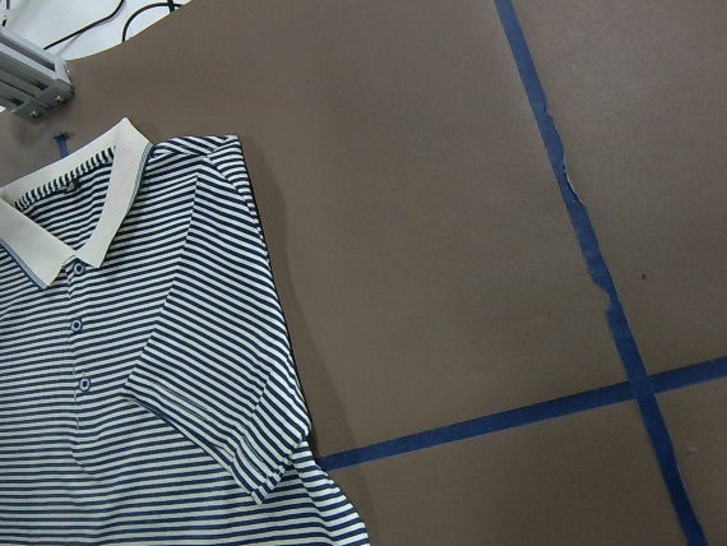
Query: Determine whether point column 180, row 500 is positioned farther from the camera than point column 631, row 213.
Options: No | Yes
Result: Yes
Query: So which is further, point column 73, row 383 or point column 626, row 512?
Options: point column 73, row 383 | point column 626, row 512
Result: point column 73, row 383
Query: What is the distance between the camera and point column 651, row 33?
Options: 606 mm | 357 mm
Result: 357 mm
